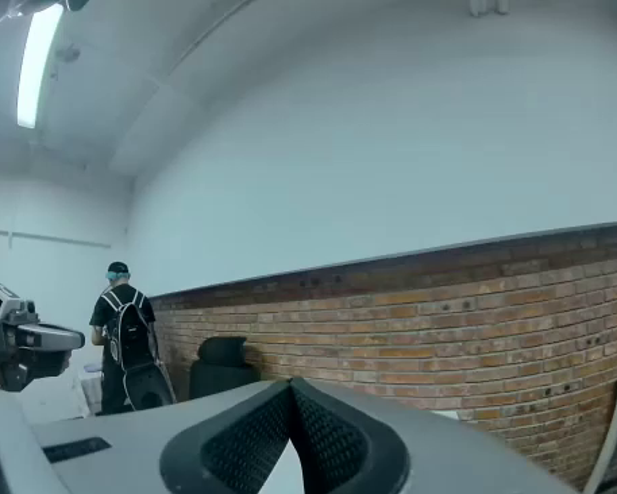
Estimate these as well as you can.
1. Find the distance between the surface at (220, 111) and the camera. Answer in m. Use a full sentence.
The surface at (220, 111) sits 1.503 m from the camera.
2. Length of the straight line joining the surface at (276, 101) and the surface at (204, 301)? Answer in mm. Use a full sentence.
The segment joining the surface at (276, 101) and the surface at (204, 301) has a length of 1480 mm.
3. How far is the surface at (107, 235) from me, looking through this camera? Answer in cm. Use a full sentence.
In this image, the depth of the surface at (107, 235) is roughly 197.6 cm.
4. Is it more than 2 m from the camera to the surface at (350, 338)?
no
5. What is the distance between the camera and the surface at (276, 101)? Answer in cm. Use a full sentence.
From the viewpoint of this photo, the surface at (276, 101) is 119.9 cm away.
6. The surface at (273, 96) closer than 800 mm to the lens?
no
